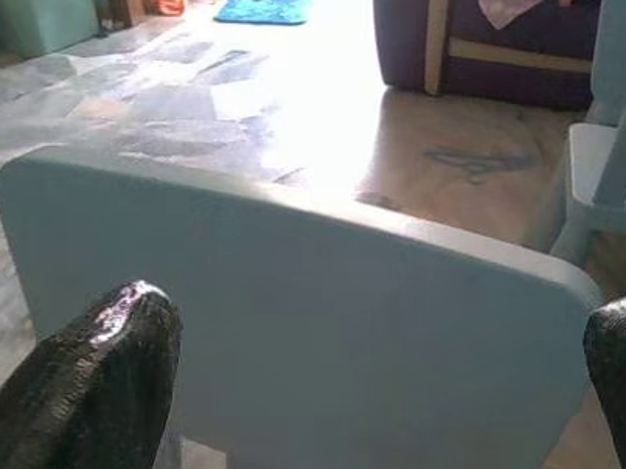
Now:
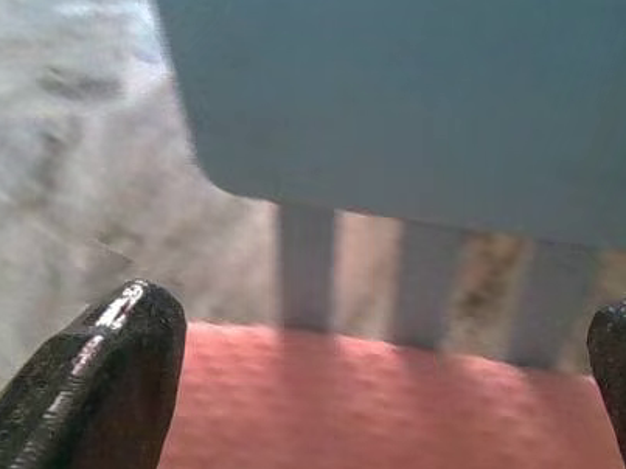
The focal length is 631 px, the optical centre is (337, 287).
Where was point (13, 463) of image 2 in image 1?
on the gripper
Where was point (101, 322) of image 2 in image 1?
on the gripper
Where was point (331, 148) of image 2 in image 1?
hidden
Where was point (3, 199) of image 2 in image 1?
[5, 324]
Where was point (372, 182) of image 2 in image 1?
[191, 413]
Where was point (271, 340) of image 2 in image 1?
out of view
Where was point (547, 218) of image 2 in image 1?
out of view
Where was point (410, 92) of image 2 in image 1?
[213, 342]
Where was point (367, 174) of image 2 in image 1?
[186, 405]
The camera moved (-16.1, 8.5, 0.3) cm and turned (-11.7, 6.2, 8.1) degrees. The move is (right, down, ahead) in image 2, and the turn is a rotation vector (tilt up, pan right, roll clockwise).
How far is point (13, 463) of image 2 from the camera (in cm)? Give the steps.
In image 1: it moves with the camera, so can't triangulate
Depth: about 5.9 cm
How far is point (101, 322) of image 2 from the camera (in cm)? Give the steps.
In image 1: it moves with the camera, so can't triangulate
Depth: about 8.1 cm
